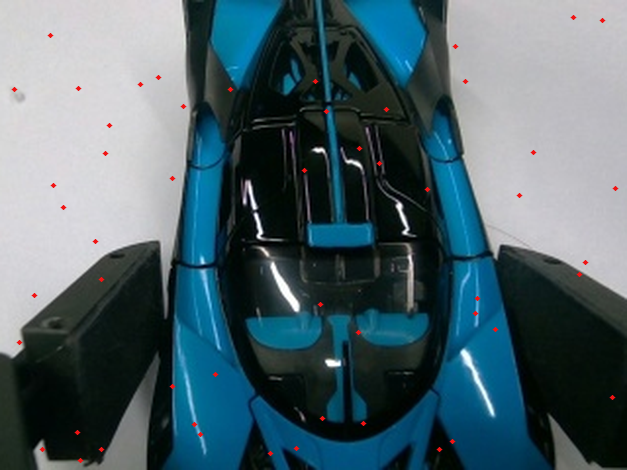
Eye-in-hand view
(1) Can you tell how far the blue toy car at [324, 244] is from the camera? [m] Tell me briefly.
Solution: I'd estimate 0.071 m.
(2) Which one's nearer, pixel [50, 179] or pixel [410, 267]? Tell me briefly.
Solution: Pixel [410, 267] is in front.
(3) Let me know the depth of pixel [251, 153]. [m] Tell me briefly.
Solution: 0.077 m or so.
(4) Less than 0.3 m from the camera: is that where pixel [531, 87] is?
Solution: Yes.
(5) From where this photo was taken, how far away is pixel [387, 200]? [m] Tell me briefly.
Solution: 0.076 m, roughly.
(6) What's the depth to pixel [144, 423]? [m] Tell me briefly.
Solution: Somewhere near 0.080 m.
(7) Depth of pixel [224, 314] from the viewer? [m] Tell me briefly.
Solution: It's roughly 0.070 m from the lens.
